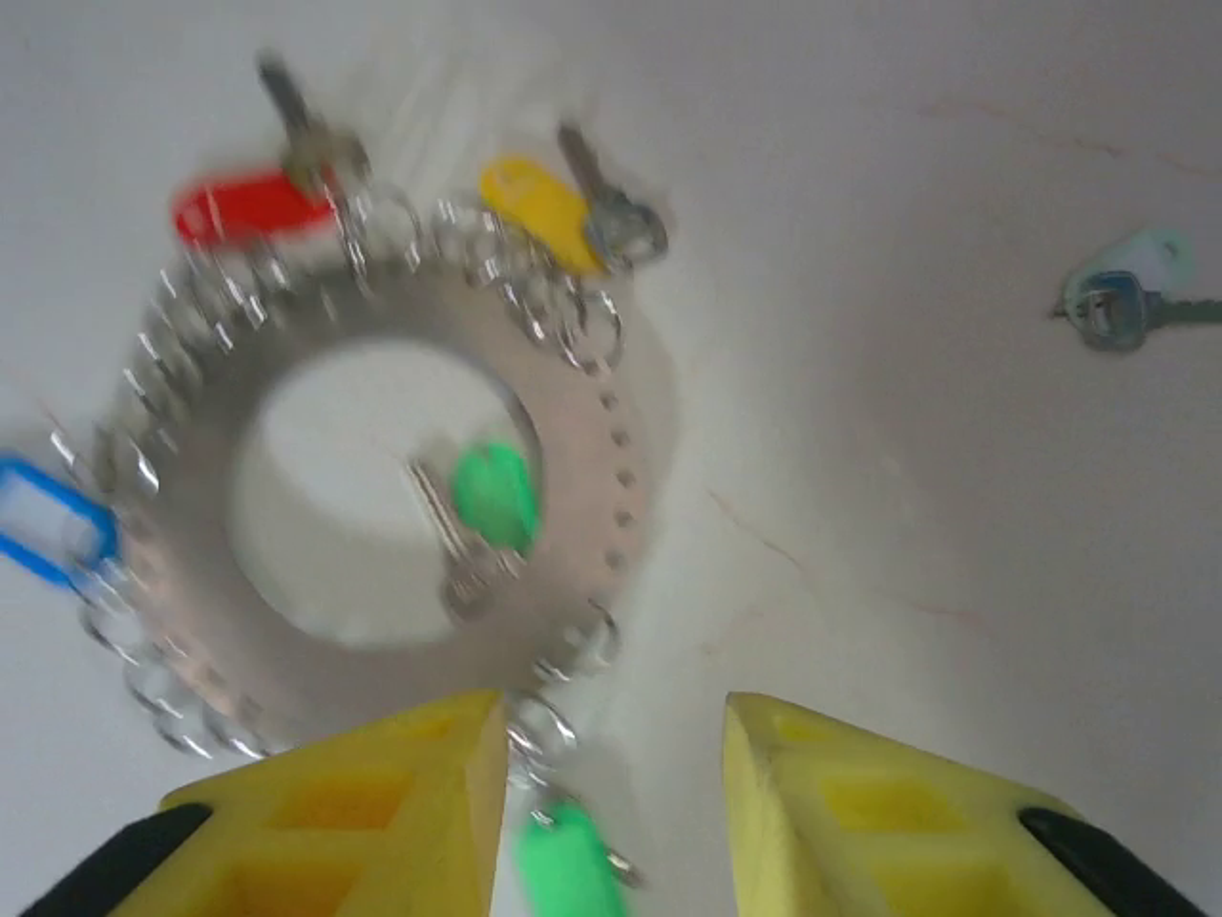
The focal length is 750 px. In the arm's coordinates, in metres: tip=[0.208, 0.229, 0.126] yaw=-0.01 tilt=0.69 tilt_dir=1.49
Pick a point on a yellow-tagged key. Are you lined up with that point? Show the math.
Yellow-tagged key: pixel (520, 190)
Going straight down, the gripper lands at: (590, 674)
Gap right in the picture ≈ -0.023 m
Gap up in the picture ≈ 0.144 m
Picture right, in the arm's axes = (cos(yaw), sin(yaw)) = (cos(-0.01), sin(-0.01)) = (1.000, -0.010)
Picture up, in the arm's axes = (-sin(yaw), cos(yaw)) = (0.010, 1.000)
Move = gap right × picture right + gap up × picture up = -0.023 × (1.000, -0.010) + 0.144 × (0.010, 1.000) = (-0.022, 0.144) m
Target = tip + move = (0.208, 0.229) + (-0.022, 0.144) = (0.186, 0.373) m
Distance to move = √((-0.022)² + 0.144²) = 0.146 m
Lined up (within 0.02 m)? 0.146 ≥ 0.02, so no
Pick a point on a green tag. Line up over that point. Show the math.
Green tag: pixel (569, 879)
Going straight down, the gripper lands at: (590, 674)
Gap right in the picture ≈ -0.004 m
Gap up in the picture ≈ -0.051 m
Picture right, in the arm's axes = (cos(yaw), sin(yaw)) = (cos(-0.01), sin(-0.01)) = (1.000, -0.010)
Picture up, in the arm's axes = (-sin(yaw), cos(yaw)) = (0.010, 1.000)
Move = gap right × picture right + gap up × picture up = -0.004 × (1.000, -0.010) + (-0.051) × (0.010, 1.000) = (-0.005, -0.051) m
Target = tip + move = (0.208, 0.229) + (-0.005, -0.051) = (0.203, 0.178) m
Distance to move = √((-0.005)² + (-0.051)²) = 0.051 m
Lined up to begin with (within 0.02 m)? 0.051 ≥ 0.02, so no
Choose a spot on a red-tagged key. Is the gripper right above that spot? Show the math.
Red-tagged key: pixel (252, 205)
Going straight down, the gripper lands at: (590, 674)
Gap right in the picture ≈ -0.102 m
Gap up in the picture ≈ 0.135 m
Picture right, in the arm's axes = (cos(yaw), sin(yaw)) = (cos(-0.01), sin(-0.01)) = (1.000, -0.010)
Picture up, in the arm's axes = (-sin(yaw), cos(yaw)) = (0.010, 1.000)
Move = gap right × picture right + gap up × picture up = -0.102 × (1.000, -0.010) + 0.135 × (0.010, 1.000) = (-0.101, 0.136) m
Target = tip + move = (0.208, 0.229) + (-0.101, 0.136) = (0.107, 0.365) m
Distance to move = √((-0.101)² + 0.136²) = 0.169 m
Lined up (within 0.02 m)? 0.169 ≥ 0.02, so no
